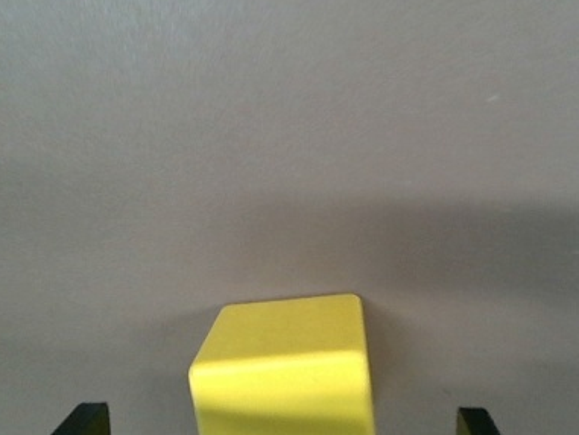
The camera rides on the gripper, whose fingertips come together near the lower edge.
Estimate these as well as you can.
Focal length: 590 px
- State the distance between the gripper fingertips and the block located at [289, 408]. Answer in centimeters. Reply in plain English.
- It measures 1.3 cm.
